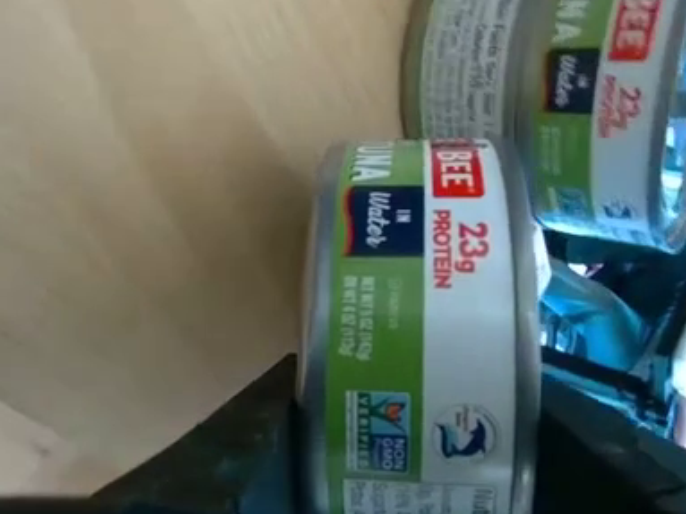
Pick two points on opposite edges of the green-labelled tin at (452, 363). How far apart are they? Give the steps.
Actual size: about 3.3 cm
Edge pixels: (300, 363), (540, 363)
Size in the image = 540 - 300 = 240 px
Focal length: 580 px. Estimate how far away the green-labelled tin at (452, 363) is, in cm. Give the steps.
Distance from the camera = focal length * actual size / size in the image = 580 * 3.3 / 240 = 8.0 cm
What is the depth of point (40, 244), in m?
0.095
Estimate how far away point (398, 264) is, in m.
0.082
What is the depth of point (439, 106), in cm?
15.1
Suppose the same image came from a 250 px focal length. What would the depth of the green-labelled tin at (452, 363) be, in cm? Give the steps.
Distance from the camera = focal length * actual size / size in the image = 250 * 3.3 / 240 = 3.4 cm
